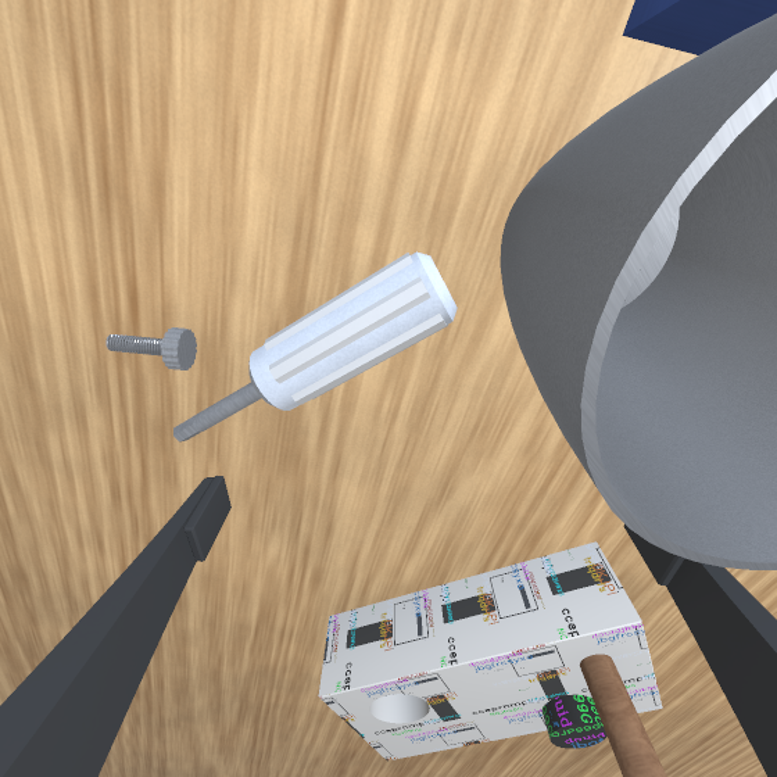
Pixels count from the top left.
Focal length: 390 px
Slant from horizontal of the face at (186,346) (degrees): 90
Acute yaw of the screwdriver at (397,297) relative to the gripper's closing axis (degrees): 32
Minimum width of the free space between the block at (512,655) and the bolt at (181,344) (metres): 0.158
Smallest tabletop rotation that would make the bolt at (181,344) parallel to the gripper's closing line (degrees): 4
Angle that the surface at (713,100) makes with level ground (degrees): 89
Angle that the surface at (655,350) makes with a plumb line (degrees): 12
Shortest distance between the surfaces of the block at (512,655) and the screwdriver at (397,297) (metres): 0.132
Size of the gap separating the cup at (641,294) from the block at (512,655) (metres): 0.108
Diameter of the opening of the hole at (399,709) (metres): 0.029
